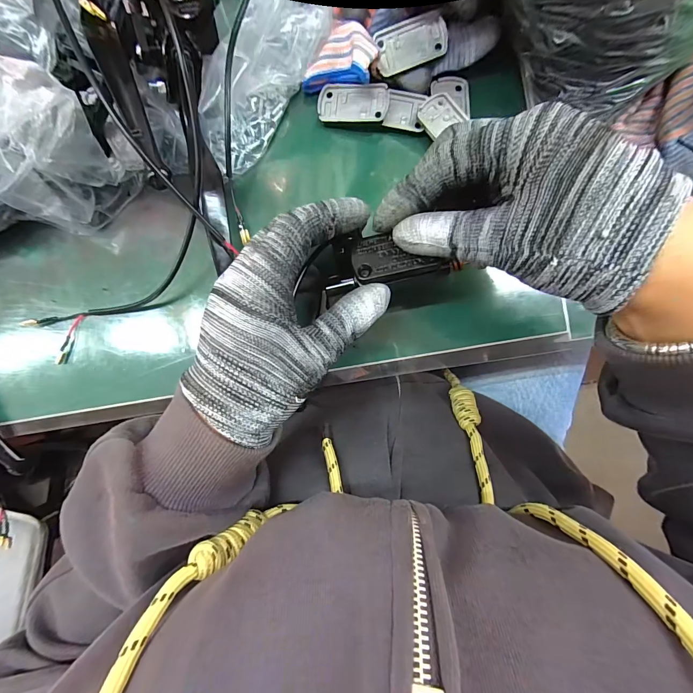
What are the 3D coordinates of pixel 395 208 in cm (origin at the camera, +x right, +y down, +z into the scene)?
(2.6, -7.3, 18.6)

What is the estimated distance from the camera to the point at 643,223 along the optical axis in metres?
0.13

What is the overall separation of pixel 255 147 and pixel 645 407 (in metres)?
0.30

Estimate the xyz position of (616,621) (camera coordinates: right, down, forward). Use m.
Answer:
(0.100, 0.102, 0.126)

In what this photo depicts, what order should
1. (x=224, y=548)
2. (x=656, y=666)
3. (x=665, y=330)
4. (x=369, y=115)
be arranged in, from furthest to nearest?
(x=369, y=115)
(x=224, y=548)
(x=665, y=330)
(x=656, y=666)

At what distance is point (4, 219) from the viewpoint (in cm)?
23.5

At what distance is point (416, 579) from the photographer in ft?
0.44

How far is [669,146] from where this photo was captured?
0.24m

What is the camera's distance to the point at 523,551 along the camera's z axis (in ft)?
0.49

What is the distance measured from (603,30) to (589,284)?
6.89 inches

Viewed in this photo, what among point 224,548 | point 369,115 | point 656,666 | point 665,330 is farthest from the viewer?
point 369,115

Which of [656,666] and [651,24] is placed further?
[651,24]

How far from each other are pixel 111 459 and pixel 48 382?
0.392ft

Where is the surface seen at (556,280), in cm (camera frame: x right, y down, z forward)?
(9.2, -2.9, 15.2)

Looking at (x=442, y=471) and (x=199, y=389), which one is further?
(x=442, y=471)

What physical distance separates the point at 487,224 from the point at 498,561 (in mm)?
147

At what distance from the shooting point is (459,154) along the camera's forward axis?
0.16 m

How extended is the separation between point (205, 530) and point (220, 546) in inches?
0.48

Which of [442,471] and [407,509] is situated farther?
[442,471]

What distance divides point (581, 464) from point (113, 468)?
51.2 cm

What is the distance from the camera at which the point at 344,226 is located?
18.5 cm

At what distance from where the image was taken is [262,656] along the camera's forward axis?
12.7 centimetres

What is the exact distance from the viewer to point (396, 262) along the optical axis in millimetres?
196
